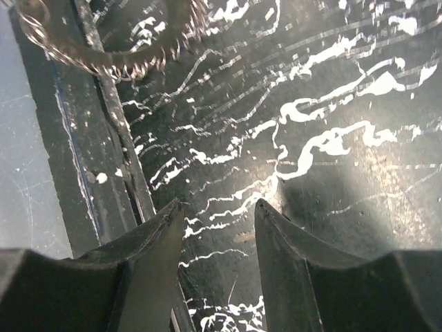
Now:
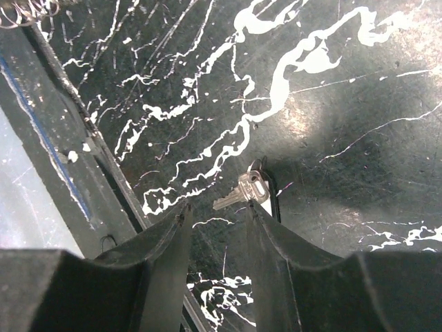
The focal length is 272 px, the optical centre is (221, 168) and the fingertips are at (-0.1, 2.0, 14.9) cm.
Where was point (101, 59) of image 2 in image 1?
[162, 107]
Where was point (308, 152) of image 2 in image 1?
[319, 206]
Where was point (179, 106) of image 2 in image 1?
[223, 155]
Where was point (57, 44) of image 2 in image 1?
[123, 87]
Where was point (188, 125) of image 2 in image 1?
[227, 171]
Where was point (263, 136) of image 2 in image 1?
[287, 190]
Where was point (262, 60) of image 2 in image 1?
[296, 138]
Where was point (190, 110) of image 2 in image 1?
[232, 161]
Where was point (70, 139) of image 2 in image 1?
[104, 162]
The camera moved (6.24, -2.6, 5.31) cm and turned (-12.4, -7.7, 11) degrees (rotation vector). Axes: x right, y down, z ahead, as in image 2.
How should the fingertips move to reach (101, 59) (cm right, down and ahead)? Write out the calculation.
In image 1: (162, 107)
Lens distortion: small
Corrected for the turn = (162, 107) rotated by (12.4, 7.7, -11) degrees = (180, 53)
Parallax in x = 180 - 101 = 79 px
Pixels from centre = 180 - 221 = -41 px
Depth = (focal length * move right - pixels from centre * move ahead) / parallax = (272 * 6.24 - (-41) * 5.31) / 79 = (1697.28 - (-217.71)) / 79 = 1914.99 / 79 = 24.2 cm
Right of the camera: about -10.9 cm
Down from the camera: about -9.9 cm
From the fingertips = (right, down, depth) - fingertips = (-10.9, -9.9, 24.2) - (-0.1, 2.0, 14.9) = (-10.8, -11.9, 9.3) cm
Would closing now pinch that exact spot? no
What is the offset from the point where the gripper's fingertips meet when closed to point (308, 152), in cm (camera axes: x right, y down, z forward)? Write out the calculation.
In image 1: (319, 206)
Lens distortion: small
Corrected for the turn = (319, 206) rotated by (12.4, 7.7, -11) degrees = (363, 123)
Parallax in x = 363 - 308 = 55 px
Pixels from centre = 363 - 221 = 142 px
Depth = (focal length * move right - pixels from centre * move ahead) / parallax = (272 * 6.24 - 142 * 5.31) / 55 = (1697.28 - 754.02) / 55 = 943.26 / 55 = 17.2 cm
Right of the camera = (x - centre x) * depth / focal length = (308 - 221) * 17.2 / 272 = 5.5 cm
Down from the camera = (y - centre y) * depth / focal length = (152 - 168) * 17.2 / 272 = -1.0 cm
From the fingertips = (right, down, depth) - fingertips = (5.5, -1.0, 17.2) - (-0.1, 2.0, 14.9) = (5.6, -3.0, 2.3) cm
Would closing now pinch that exact spot? no
